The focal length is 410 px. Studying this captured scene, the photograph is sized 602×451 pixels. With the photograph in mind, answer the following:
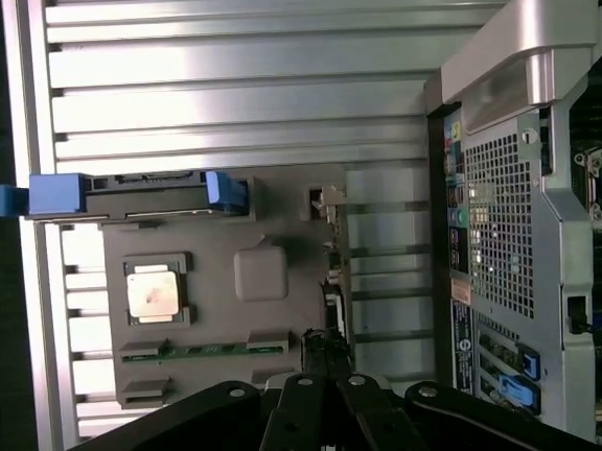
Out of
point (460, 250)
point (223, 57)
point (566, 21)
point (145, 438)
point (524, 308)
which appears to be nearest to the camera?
point (145, 438)

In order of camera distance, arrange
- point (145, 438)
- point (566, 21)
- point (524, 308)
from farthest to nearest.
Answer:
point (524, 308) > point (566, 21) > point (145, 438)

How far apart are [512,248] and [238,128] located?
24.3cm

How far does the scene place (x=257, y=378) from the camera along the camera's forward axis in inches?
14.15

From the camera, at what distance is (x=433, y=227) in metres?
0.358

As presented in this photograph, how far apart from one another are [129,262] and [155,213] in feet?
0.525

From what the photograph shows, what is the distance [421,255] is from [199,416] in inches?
12.42

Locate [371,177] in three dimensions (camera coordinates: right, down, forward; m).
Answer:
(0.064, -0.043, 0.374)

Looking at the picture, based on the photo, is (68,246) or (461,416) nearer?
(461,416)

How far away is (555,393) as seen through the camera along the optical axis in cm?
21.8

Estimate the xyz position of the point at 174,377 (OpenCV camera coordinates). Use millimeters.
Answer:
(-114, 137, 370)

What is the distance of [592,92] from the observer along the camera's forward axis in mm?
352

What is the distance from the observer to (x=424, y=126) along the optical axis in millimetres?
371

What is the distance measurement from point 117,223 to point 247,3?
0.224 m

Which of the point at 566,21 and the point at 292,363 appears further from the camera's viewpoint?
the point at 292,363

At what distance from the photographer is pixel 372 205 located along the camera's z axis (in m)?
0.375

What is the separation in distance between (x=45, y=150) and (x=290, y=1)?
0.258m

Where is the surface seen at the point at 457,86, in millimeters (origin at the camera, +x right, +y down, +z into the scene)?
(111, -99, 290)

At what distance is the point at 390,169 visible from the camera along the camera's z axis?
1.224ft

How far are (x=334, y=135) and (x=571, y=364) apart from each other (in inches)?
9.79

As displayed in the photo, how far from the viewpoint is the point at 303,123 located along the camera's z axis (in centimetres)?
37.1

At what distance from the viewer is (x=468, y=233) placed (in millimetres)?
318
